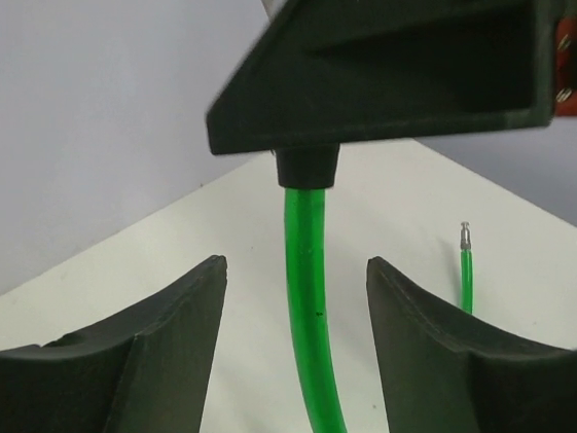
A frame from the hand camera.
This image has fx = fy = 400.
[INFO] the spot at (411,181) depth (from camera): 23.3 in
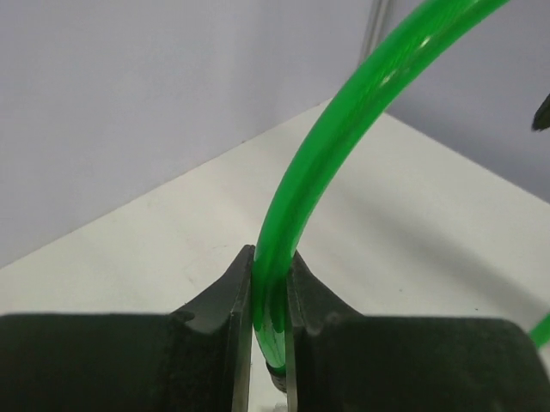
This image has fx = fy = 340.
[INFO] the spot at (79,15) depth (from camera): 14.1 in
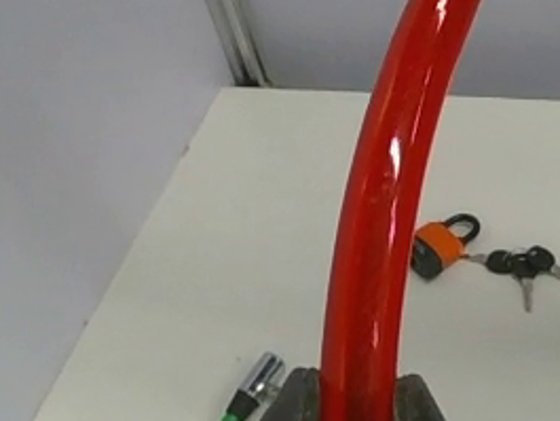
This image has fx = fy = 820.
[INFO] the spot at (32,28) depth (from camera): 26.6 in
